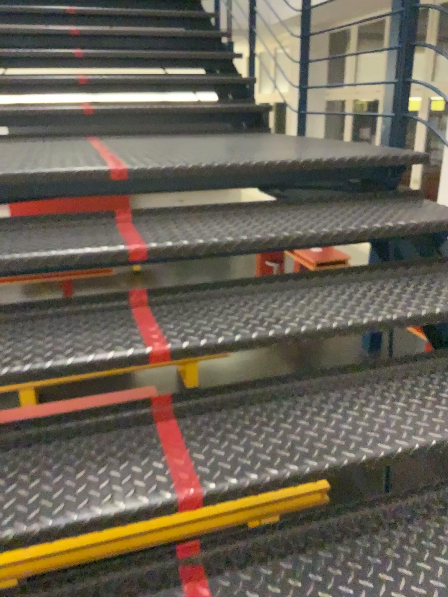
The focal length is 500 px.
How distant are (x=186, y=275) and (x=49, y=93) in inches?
89.9

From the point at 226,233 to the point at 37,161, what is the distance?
1025 mm

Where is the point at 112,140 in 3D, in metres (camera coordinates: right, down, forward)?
(-0.55, -0.75, 2.48)

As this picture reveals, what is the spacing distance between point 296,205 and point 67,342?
92 cm

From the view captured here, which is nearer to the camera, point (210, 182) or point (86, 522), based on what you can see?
point (86, 522)

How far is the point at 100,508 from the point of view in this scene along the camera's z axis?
0.94 meters

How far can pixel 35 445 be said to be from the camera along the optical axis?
44.0 inches

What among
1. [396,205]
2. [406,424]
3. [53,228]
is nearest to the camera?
[406,424]

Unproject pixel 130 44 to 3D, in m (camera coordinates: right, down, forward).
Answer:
(-0.66, -1.78, 3.61)

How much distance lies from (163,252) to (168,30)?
2959mm

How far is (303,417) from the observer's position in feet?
3.93

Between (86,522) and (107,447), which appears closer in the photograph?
(86,522)

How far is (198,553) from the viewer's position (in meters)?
1.04

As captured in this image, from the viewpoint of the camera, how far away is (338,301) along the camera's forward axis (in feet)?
4.70

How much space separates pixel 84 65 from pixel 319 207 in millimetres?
2492

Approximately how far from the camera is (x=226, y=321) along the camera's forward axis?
4.31 feet

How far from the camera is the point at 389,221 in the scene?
5.30 ft

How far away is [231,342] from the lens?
1.23 m

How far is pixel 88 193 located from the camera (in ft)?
5.31

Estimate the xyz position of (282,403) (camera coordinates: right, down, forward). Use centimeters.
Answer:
(15, 28, 126)

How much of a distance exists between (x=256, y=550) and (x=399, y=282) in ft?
2.96

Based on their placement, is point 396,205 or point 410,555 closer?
point 410,555

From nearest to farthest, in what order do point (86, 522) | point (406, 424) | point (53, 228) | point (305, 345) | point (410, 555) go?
point (86, 522), point (410, 555), point (406, 424), point (305, 345), point (53, 228)
